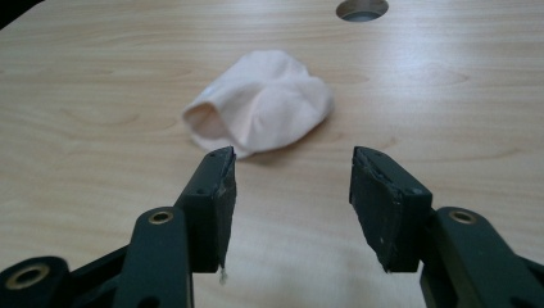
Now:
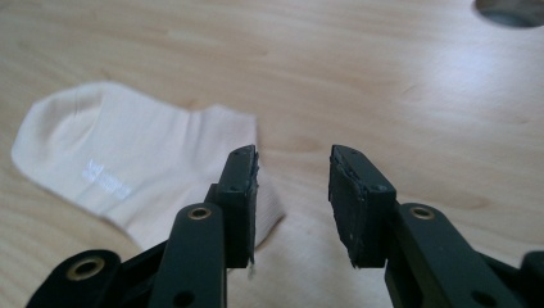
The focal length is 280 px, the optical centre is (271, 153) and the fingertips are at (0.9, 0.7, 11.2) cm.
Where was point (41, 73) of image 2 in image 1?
[10, 122]
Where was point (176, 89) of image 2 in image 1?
[123, 110]
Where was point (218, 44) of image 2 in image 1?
[154, 72]
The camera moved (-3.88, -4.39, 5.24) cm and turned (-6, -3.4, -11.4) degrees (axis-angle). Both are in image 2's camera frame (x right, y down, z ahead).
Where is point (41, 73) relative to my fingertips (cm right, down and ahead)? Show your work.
Match in image 1: (10, 122)
Lens distortion: small
Corrected for the turn = (10, 122) rotated by (6, 3.4, 11.4) degrees = (47, 46)
Shift in y = 46 − 73 = -27 px
Pixels from centre = 46 − 153 = -107 px
Depth = (focal length × move down − pixels from centre × move ahead) ÷ shift = (280 × (-4.39) − (-107) × 5.24) ÷ (-27) = (-1229.2 − (-560.68)) ÷ (-27) = -668.52 ÷ (-27) = 24.8 cm
Right of the camera ≈ -20.6 cm
Down from the camera ≈ -7.2 cm
From the fingertips = (right, down, depth) − fingertips = (-20.6, -7.2, 24.8) − (0.9, 0.7, 11.2) = (-21.5, -7.9, 13.6) cm
Between the fingers? no
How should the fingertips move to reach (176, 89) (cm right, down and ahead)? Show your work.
Match in image 1: (123, 110)
Lens distortion: small
Corrected for the turn = (123, 110) rotated by (6, 3.4, 11.4) degrees = (154, 54)
Shift in y = 54 − 89 = -35 px
Pixels from centre = 54 − 153 = -99 px
Depth = (focal length × move down − pixels from centre × move ahead) ÷ shift = (280 × (-4.39) − (-99) × 5.24) ÷ (-35) = (-1229.2 − (-518.76)) ÷ (-35) = -710.44 ÷ (-35) = 20.3 cm
Right of the camera = (x − centre x) × depth ÷ focal length = (176 − 271) × 20.3 ÷ 280 = -6.9 cm
Down from the camera = (y − centre y) × depth ÷ focal length = (89 − 153) × 20.3 ÷ 280 = -4.6 cm
From the fingertips = (right, down, depth) − fingertips = (-6.9, -4.6, 20.3) − (0.9, 0.7, 11.2) = (-7.8, -5.3, 9.1) cm
Between the fingers? no
